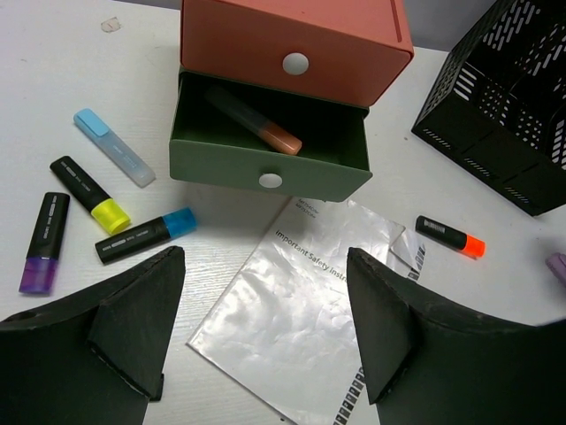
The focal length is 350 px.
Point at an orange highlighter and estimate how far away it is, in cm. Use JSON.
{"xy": [284, 142], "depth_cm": 36.2}
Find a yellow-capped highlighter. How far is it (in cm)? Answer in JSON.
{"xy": [83, 188], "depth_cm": 37.0}
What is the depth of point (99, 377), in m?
0.080
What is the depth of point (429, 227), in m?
0.485
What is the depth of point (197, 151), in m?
0.291
